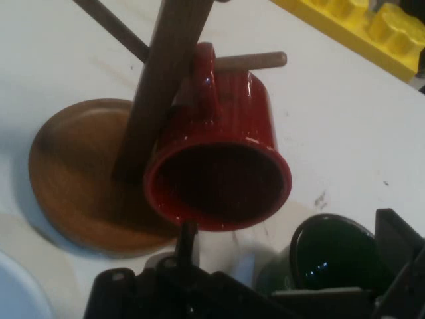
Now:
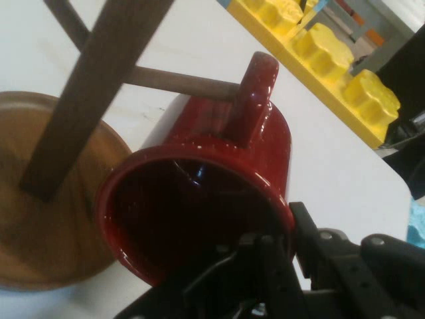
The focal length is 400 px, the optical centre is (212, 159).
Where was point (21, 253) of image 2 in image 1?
[128, 227]
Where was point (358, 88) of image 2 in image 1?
[382, 24]
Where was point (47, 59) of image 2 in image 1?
[101, 69]
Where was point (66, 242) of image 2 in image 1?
[158, 214]
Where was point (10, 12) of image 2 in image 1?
[61, 36]
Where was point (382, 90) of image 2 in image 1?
[407, 20]
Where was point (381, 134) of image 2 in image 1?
[413, 64]
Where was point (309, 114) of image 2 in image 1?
[336, 62]
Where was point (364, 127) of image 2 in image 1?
[394, 61]
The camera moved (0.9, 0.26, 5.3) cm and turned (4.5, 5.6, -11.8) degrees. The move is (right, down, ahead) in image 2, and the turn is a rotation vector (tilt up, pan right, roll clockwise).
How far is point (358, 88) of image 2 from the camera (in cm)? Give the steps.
Same point in image 1: (382, 24)
Lens distortion: small
Corrected for the turn = (382, 24) rotated by (-4.5, -5.6, 11.8) degrees = (354, 94)
Disparity in y = 94 − 88 = 6 px, too small to triangulate
Estimated depth ≈ 84.9 cm
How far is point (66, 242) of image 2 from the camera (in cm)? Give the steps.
Same point in image 1: (158, 214)
Lens distortion: small
Corrected for the turn = (158, 214) rotated by (-4.5, -5.6, 11.8) degrees = (103, 231)
Disparity in x = 103 − 66 = 37 px
Pixels from centre = 103 − 212 = -109 px
Depth = (focal length × move right − pixels from centre × move ahead) / disparity = (400 × 0.9 − (-109) × 5.3) / 37 = (360 − (-577.7)) / 37 = 937.7 / 37 = 25.3 cm
